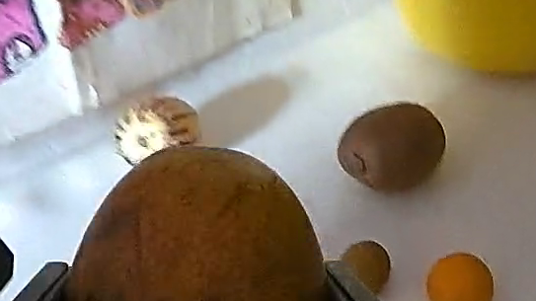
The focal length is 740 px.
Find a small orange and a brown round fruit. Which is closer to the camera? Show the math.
Small orange: at (459, 278), depth ≈ 33.2 cm
Brown round fruit: at (387, 150), depth ≈ 41.0 cm
Comparison: 33.2 < 41.0
Closer to the camera: small orange
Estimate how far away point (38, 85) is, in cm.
47.5
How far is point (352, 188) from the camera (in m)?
0.440
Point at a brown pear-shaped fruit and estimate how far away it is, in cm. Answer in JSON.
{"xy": [195, 287], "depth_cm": 11.3}
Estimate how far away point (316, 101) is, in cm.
52.1
